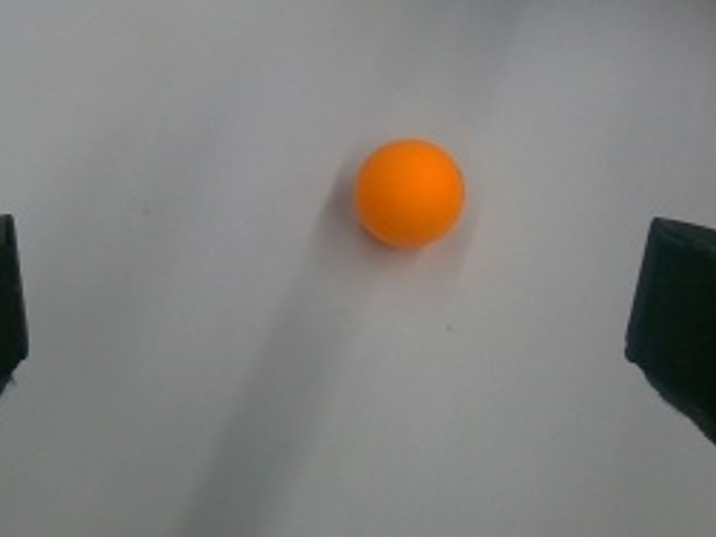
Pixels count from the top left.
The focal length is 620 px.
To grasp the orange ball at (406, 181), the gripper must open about 4 centimeters.
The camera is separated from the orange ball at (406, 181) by 22 centimeters.
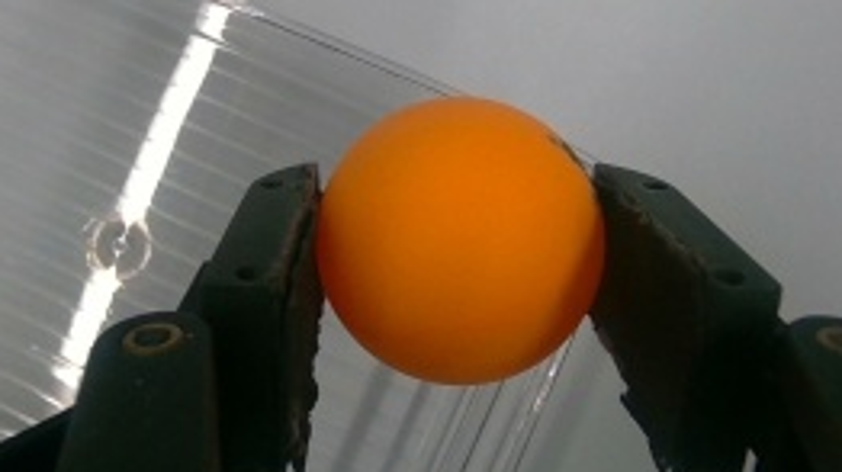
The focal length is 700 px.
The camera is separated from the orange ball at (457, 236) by 8 centimeters.
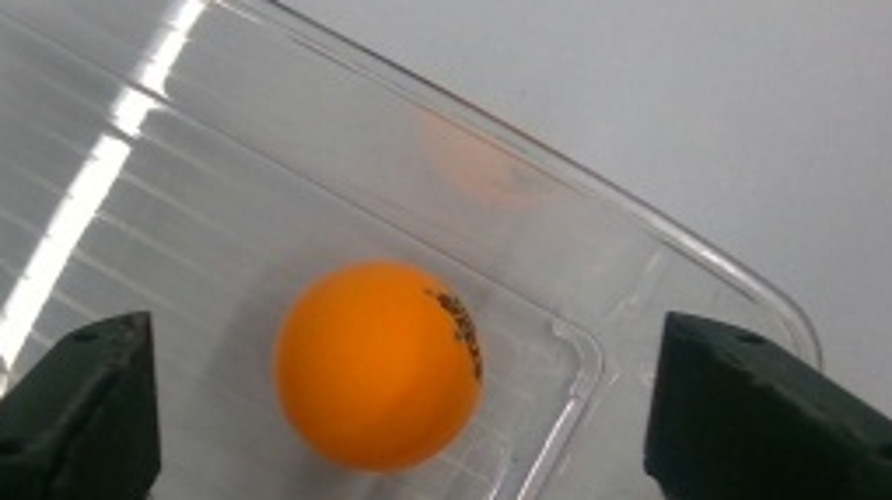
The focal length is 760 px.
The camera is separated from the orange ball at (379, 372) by 14 centimeters.
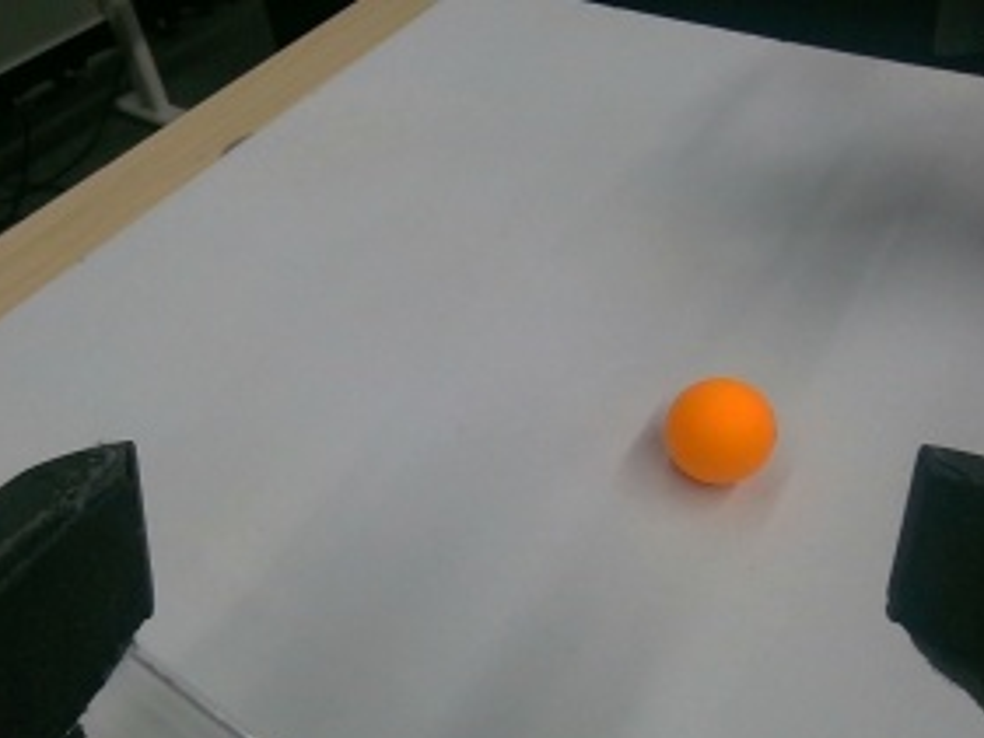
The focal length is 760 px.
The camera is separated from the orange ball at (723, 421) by 28 centimeters.
